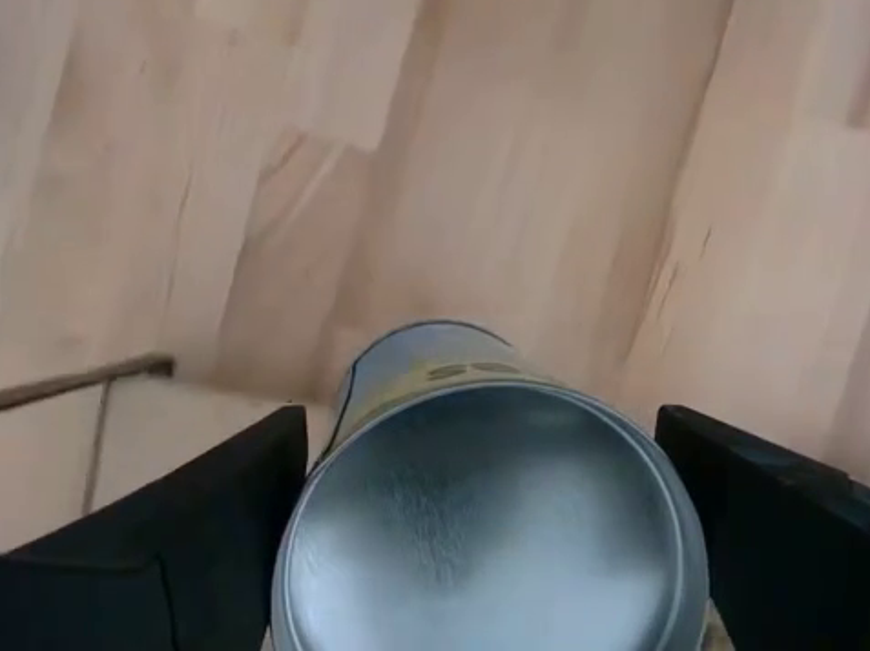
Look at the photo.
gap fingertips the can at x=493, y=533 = 2 cm
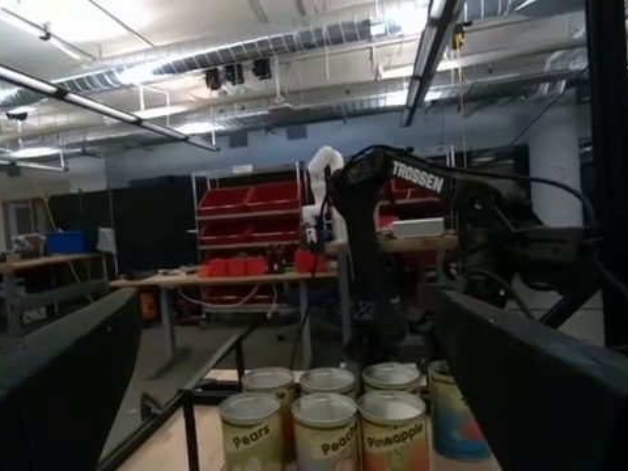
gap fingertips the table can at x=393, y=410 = 36 cm
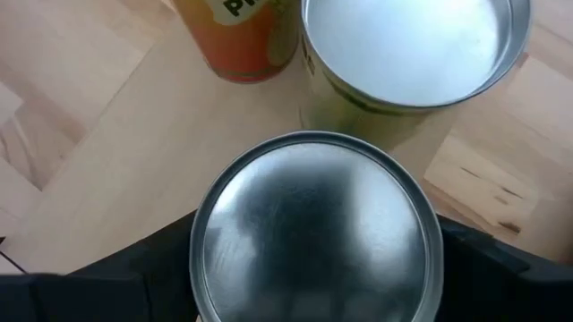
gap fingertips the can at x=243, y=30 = 9 cm
